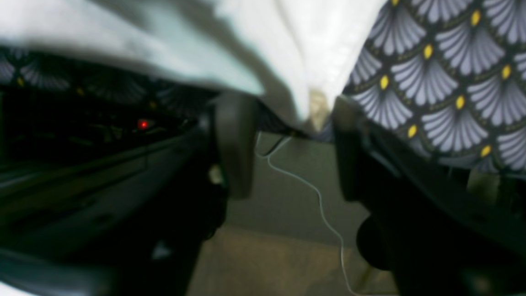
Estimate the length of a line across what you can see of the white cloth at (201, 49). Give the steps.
Real size ≈ 16.8 cm
Edges: (31, 49), (360, 49)
Apparent size = 360 − 31 = 329 px
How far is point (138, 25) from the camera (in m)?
0.11
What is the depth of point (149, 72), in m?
0.12
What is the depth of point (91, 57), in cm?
12.4
